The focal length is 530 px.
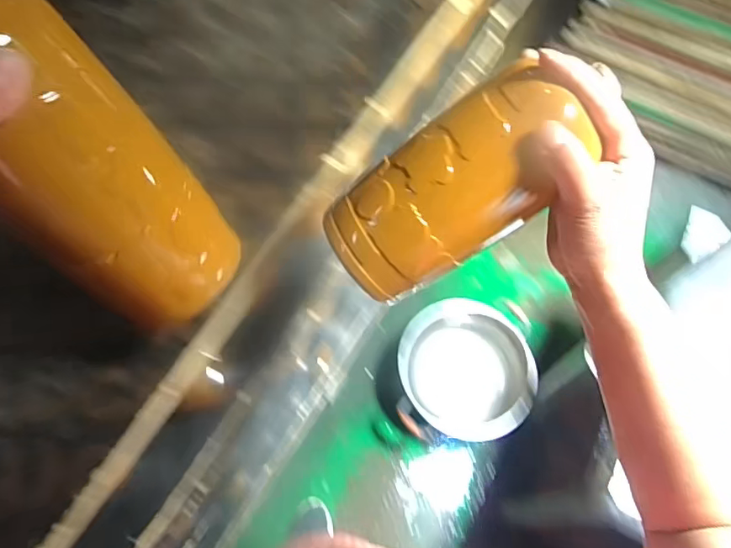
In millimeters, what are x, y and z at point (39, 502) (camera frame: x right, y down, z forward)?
(-186, 130, 314)

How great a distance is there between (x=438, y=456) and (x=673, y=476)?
1073 millimetres

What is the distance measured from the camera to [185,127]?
16.98 inches

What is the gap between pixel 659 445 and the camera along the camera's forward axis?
33.0cm

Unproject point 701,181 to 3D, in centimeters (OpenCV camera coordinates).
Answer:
(112.5, -30.9, 170.3)

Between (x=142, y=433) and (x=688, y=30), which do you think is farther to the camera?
(x=688, y=30)

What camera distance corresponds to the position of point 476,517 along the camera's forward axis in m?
1.283

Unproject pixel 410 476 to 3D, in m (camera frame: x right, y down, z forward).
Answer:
(0.116, 0.520, 1.354)

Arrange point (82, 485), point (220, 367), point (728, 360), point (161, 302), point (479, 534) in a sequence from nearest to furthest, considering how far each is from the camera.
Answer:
point (161, 302) → point (82, 485) → point (220, 367) → point (728, 360) → point (479, 534)

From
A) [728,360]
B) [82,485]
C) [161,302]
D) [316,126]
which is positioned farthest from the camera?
[728,360]

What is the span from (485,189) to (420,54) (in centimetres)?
23.9

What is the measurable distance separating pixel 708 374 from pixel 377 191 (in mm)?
1049

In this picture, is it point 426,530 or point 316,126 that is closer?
point 316,126

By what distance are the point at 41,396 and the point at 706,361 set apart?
1152 mm

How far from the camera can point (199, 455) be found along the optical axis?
1.723 feet

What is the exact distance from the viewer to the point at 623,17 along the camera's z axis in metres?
1.438

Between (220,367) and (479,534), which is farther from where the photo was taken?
(479,534)

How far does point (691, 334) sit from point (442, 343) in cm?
55.2

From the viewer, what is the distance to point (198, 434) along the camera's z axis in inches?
20.69

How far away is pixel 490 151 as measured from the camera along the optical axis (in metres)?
0.285

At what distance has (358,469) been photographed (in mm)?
1358

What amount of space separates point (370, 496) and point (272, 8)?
117.6 centimetres

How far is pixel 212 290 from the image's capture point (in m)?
0.299
